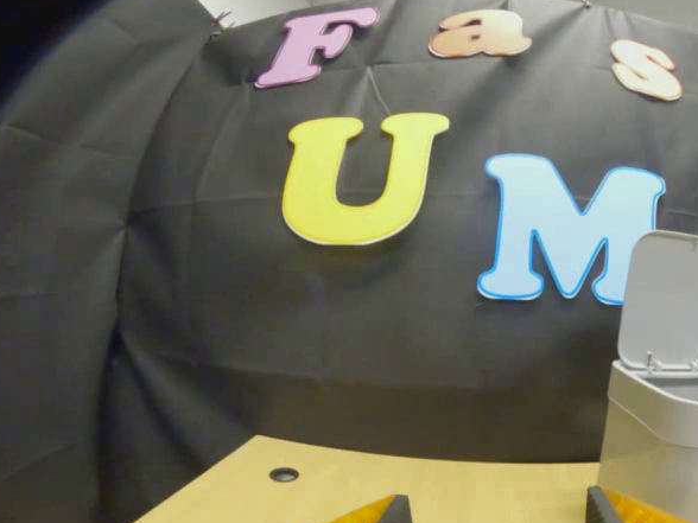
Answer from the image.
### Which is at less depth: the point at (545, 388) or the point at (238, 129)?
the point at (545, 388)

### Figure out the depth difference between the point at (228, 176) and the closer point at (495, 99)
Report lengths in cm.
11.9 cm

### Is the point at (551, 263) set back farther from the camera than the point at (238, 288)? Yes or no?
no

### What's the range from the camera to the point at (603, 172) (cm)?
43.0 cm

